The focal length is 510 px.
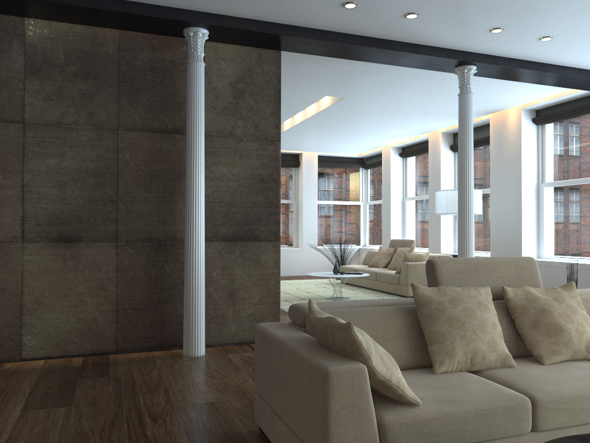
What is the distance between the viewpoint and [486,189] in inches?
360

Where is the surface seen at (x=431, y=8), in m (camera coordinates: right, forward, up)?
(1.16, 4.36, 1.81)

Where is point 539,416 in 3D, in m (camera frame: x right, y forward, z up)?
(1.08, 2.27, -0.86)

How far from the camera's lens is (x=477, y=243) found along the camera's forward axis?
30.6 feet

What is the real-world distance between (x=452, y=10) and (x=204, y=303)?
3336 mm

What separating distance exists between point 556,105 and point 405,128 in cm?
260

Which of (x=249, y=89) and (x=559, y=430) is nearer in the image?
(x=559, y=430)

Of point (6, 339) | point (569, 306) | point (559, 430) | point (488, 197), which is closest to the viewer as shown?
point (559, 430)

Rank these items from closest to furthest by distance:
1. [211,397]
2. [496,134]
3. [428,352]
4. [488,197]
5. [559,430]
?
1. [559,430]
2. [428,352]
3. [211,397]
4. [496,134]
5. [488,197]

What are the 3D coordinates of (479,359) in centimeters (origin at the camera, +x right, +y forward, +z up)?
(94, 262, -71)

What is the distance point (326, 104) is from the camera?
7.87 m

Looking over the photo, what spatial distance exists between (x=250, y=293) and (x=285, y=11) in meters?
2.60

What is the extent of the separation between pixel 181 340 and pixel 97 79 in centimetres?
247

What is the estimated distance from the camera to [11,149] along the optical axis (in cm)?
429

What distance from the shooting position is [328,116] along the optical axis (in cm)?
845

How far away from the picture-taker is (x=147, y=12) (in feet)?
14.0

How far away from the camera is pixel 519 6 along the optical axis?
169 inches

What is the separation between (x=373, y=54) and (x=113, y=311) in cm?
353

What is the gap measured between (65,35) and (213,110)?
55.5 inches

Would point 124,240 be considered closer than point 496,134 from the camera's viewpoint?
Yes

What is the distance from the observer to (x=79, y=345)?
4445 mm

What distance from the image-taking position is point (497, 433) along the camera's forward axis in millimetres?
2181

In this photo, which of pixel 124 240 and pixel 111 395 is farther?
pixel 124 240
